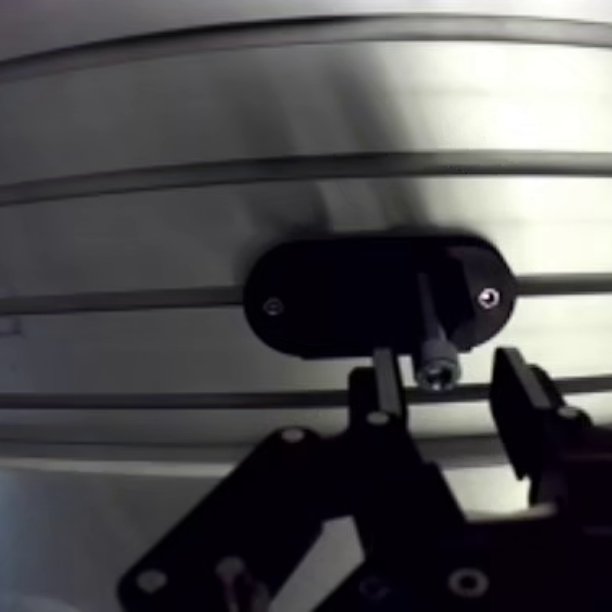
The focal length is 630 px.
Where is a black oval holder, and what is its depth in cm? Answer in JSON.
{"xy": [334, 301], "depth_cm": 23.2}
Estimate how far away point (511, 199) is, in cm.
22.6
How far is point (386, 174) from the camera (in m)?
0.224
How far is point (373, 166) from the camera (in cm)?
22.6
